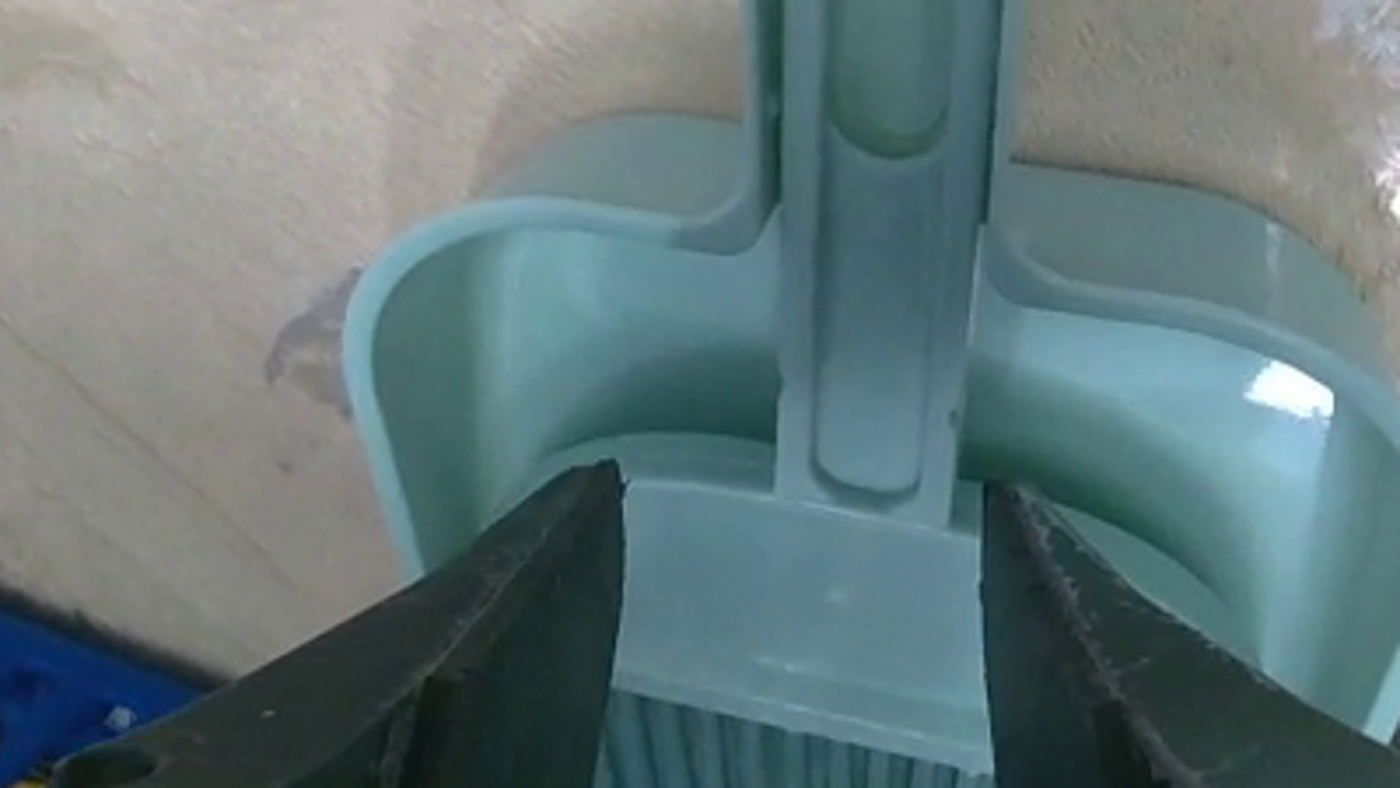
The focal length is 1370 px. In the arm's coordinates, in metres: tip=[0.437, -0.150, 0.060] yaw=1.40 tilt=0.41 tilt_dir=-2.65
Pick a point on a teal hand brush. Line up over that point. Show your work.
Teal hand brush: at (887, 232)
Spot straight below the gripper: (846, 401)
Gap right in the picture ≈ 0.007 m
Gap up in the picture ≈ 0.027 m
Picture right, in the arm's axes = (cos(yaw), sin(yaw)) = (cos(1.40), sin(1.40)) = (0.170, 0.985)
Picture up, in the arm's axes = (-sin(yaw), cos(yaw)) = (-0.985, 0.170)
Move = gap right × picture right + gap up × picture up = 0.007 × (0.170, 0.985) + 0.027 × (-0.985, 0.170) = (-0.025, 0.011) m
Target = tip + move = (0.437, -0.150) + (-0.025, 0.011) = (0.412, -0.139) m
Distance to move = √((-0.025)² + 0.011²) = 0.027 m
Lined up already (within 0.02 m)? 0.027 ≥ 0.02, so no
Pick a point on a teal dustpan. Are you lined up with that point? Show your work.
Teal dustpan: at (1272, 443)
Spot straight below the gripper: (846, 401)
Gap right in the picture ≈ 0.052 m
Gap up in the picture ≈ -0.013 m
Picture right, in the arm's axes = (cos(yaw), sin(yaw)) = (cos(1.40), sin(1.40)) = (0.170, 0.985)
Picture up, in the arm's axes = (-sin(yaw), cos(yaw)) = (-0.985, 0.170)
Move = gap right × picture right + gap up × picture up = 0.052 × (0.170, 0.985) + (-0.013) × (-0.985, 0.170) = (0.022, 0.049) m
Target = tip + move = (0.437, -0.150) + (0.022, 0.049) = (0.459, -0.101) m
Distance to move = √(0.022² + 0.049²) = 0.054 m
Lined up (within 0.02 m)? 0.054 ≥ 0.02, so no
